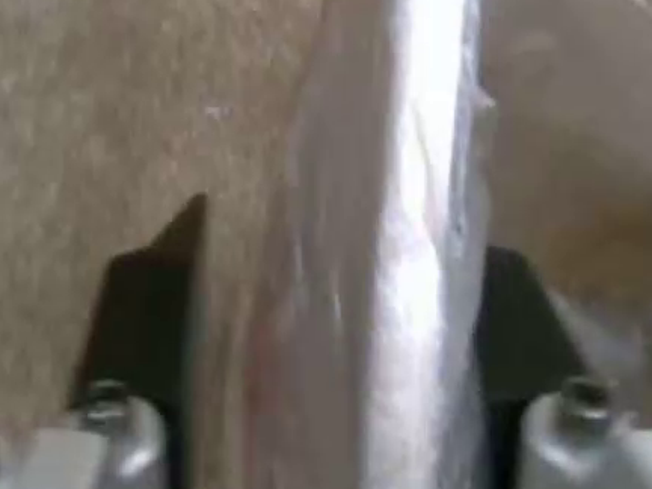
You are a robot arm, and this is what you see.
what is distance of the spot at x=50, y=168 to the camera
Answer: 370 mm
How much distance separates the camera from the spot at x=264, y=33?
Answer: 438 mm
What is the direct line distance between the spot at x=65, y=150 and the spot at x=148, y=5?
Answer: 88 mm
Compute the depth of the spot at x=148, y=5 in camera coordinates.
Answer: 421 mm
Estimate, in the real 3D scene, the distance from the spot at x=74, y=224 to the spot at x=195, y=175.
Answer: 68 mm
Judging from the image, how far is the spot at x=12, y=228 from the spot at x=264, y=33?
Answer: 171 mm
